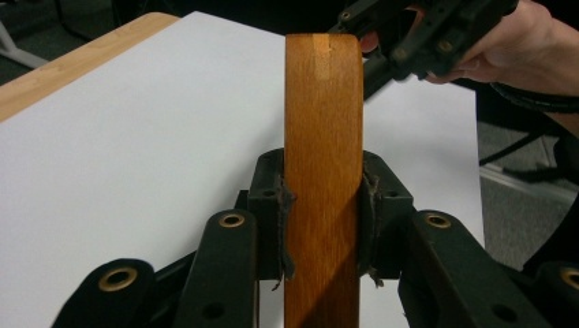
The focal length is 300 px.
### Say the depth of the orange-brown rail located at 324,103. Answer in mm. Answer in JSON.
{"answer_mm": 88}

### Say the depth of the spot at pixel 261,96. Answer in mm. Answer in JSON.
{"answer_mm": 392}

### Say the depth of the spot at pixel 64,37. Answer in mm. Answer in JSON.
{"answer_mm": 1538}

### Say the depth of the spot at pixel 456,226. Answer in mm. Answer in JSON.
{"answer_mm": 72}

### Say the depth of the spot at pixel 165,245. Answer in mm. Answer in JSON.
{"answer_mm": 243}

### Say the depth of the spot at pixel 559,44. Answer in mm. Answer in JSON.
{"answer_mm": 214}

